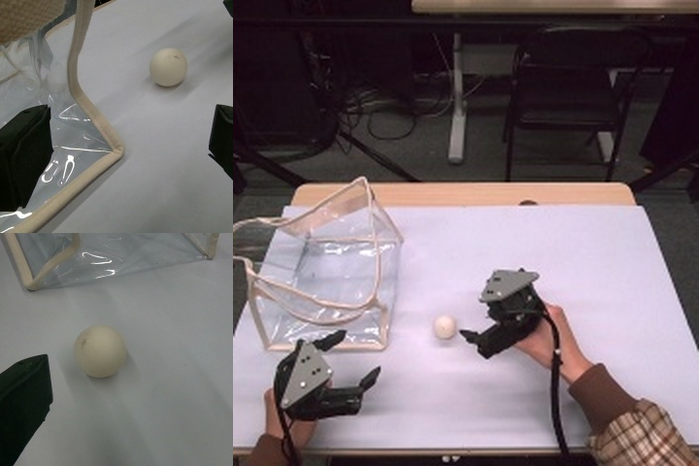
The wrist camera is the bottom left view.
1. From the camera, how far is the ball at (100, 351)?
I'd say 14.3 cm.
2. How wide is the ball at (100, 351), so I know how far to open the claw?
About 3.8 cm across.
